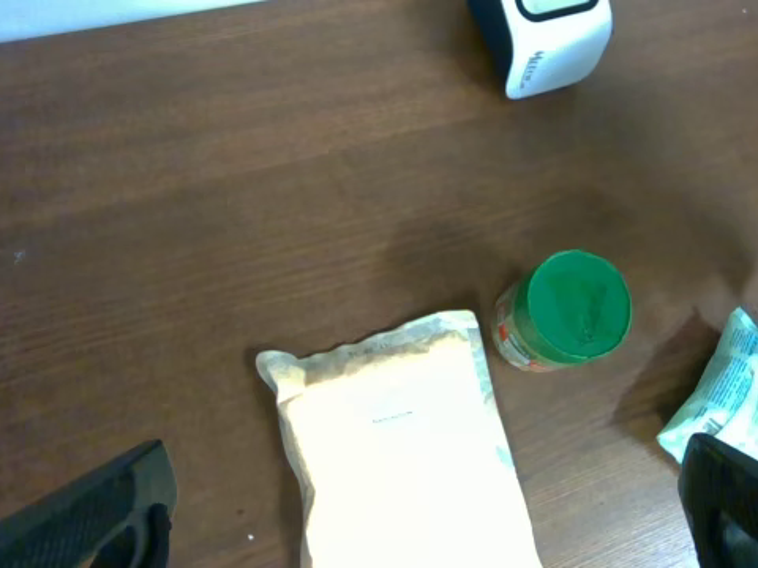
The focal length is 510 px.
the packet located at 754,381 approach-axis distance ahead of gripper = 21.9 centimeters
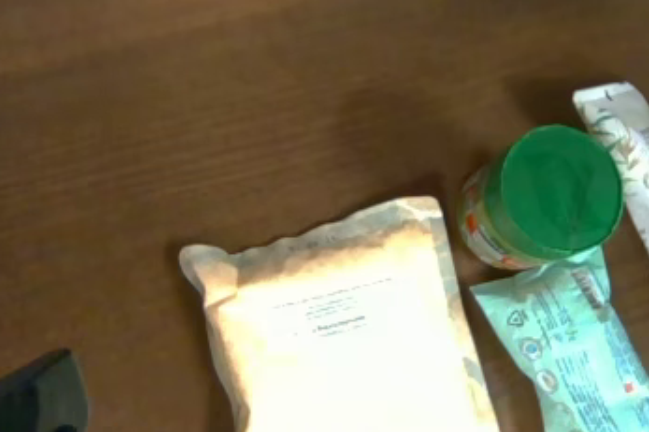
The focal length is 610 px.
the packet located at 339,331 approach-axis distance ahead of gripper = 18.2 centimeters
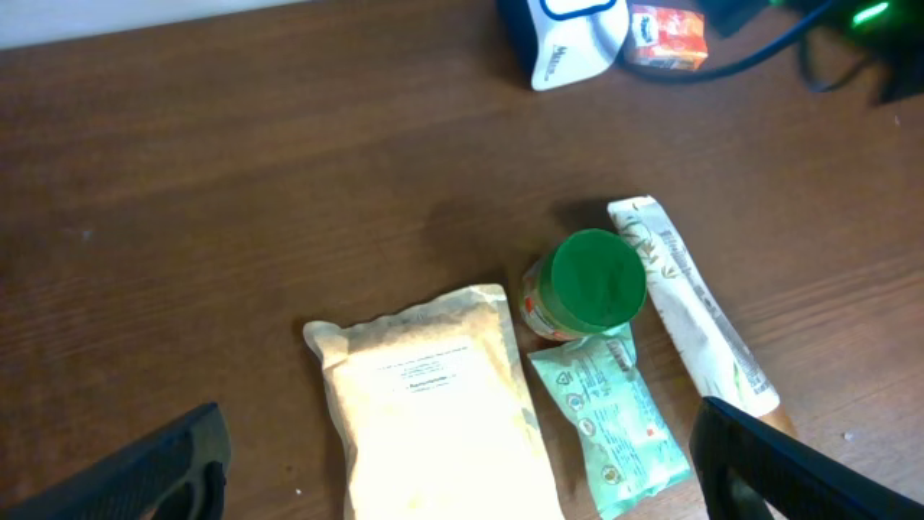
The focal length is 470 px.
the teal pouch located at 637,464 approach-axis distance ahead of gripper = 15.6 centimeters
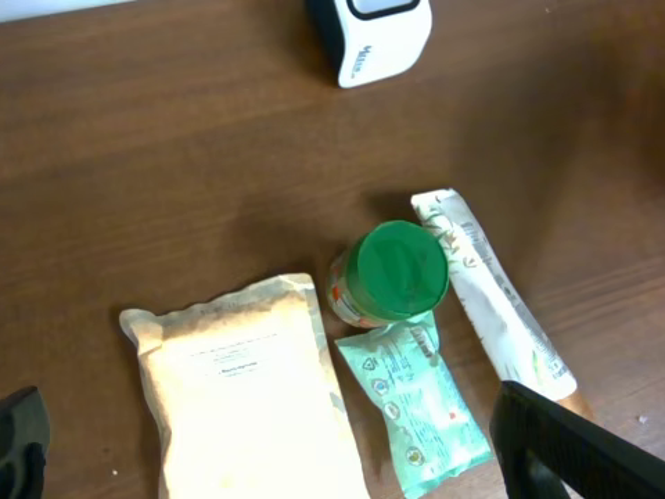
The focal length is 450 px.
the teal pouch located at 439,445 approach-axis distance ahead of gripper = 15.6 centimeters
